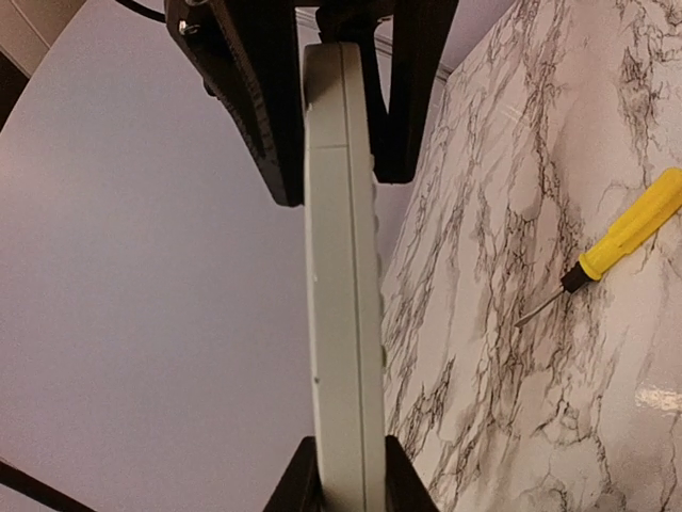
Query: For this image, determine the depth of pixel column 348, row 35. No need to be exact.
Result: 11 cm
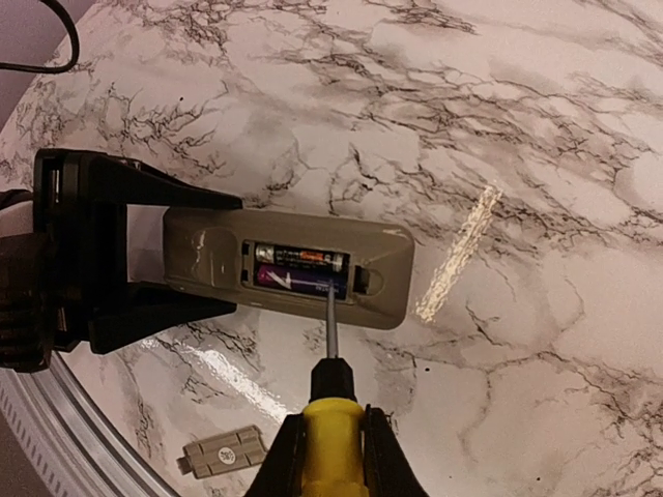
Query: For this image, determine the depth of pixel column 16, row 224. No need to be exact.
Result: 12 cm
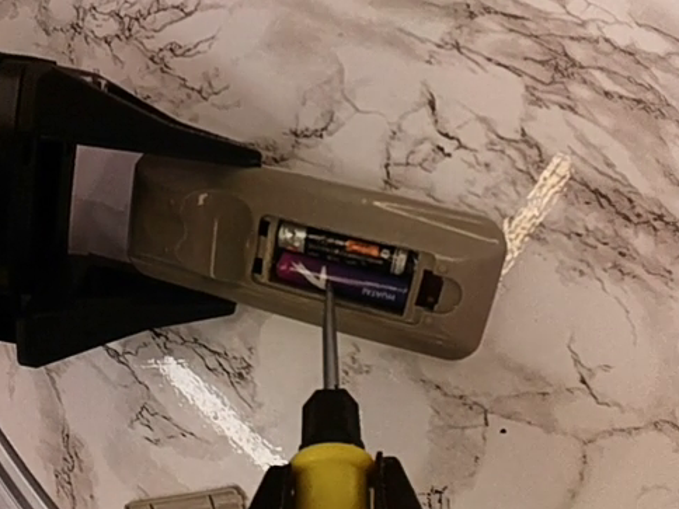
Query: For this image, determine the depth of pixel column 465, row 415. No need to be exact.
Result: 16 cm
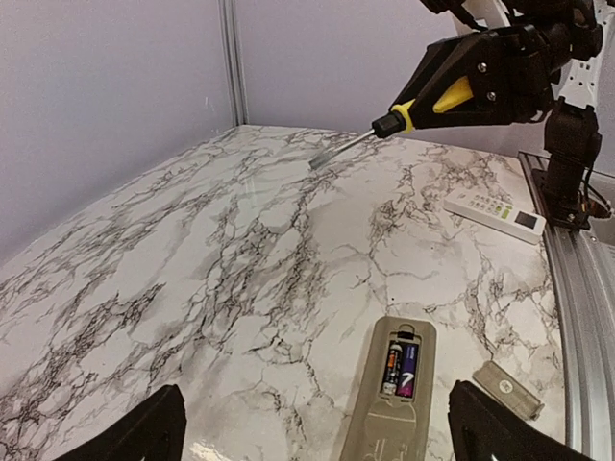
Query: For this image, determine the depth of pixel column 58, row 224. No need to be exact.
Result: 46 cm
